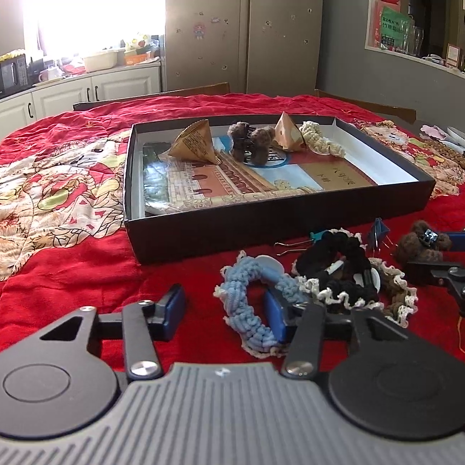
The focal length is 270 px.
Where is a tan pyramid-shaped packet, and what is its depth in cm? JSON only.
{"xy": [193, 144], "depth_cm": 28.6}
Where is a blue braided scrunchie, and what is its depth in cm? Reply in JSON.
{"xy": [257, 336], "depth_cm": 13.3}
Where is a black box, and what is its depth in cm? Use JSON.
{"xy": [171, 236], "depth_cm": 17.5}
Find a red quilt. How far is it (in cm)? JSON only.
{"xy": [34, 244], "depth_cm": 19.5}
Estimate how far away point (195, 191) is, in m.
0.253
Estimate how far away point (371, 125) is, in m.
0.502
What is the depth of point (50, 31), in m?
1.334
